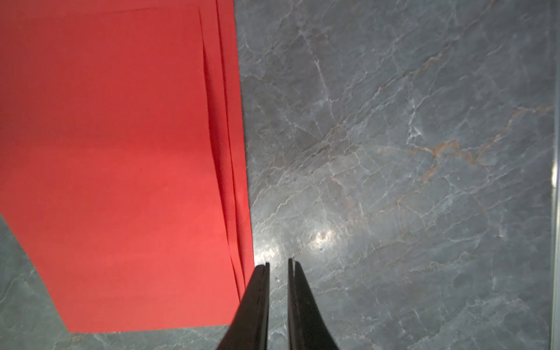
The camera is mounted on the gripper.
fingertips to the red sheet @ (109, 209) under 8 centimeters? (Y/N)
Answer: N
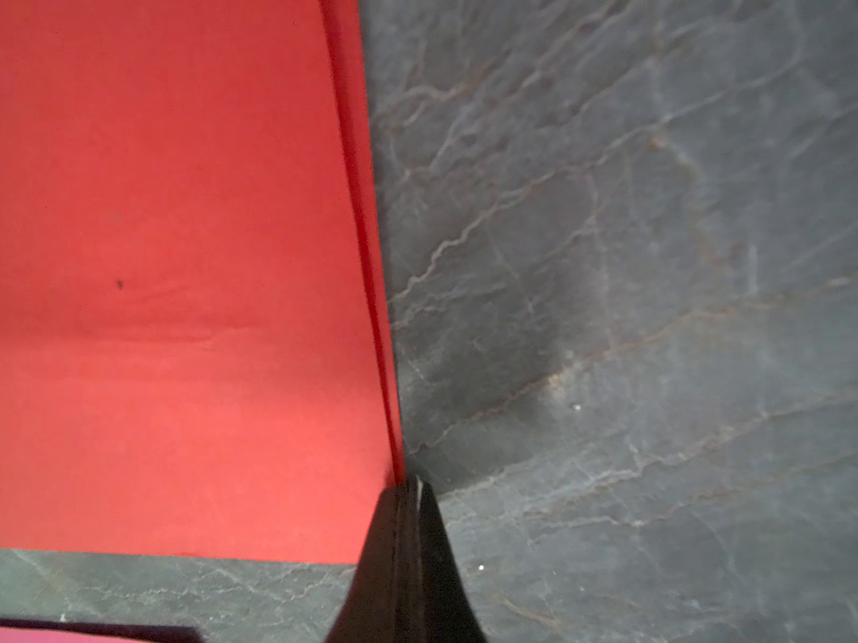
fingertips to the red sheet @ (138, 344) under 4.4 centimeters? (Y/N)
Answer: N
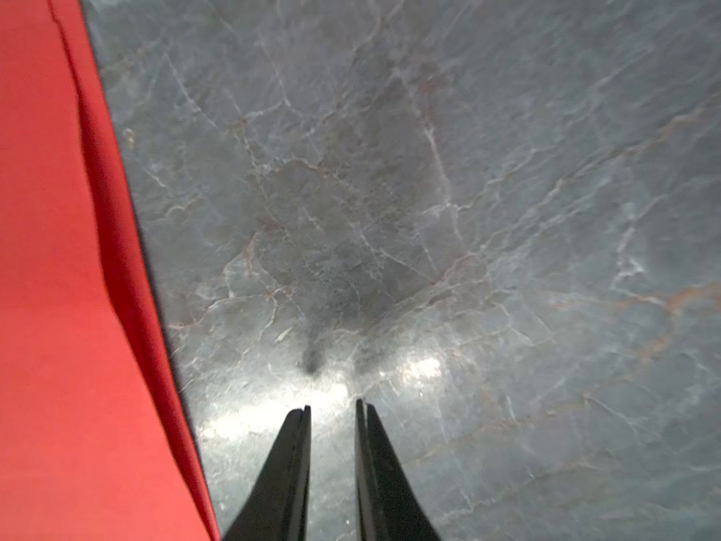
fingertips to the red sheet @ (38, 442) under 8 centimeters? (Y/N)
Answer: N
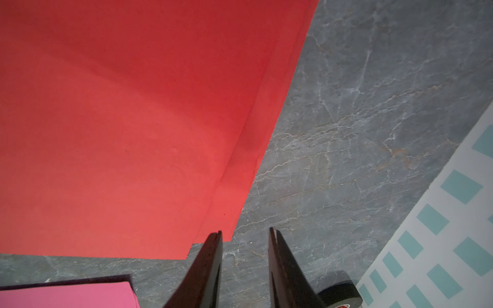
fingertips to the red sheet @ (144, 90) under 5 centimeters? (Y/N)
Answer: N
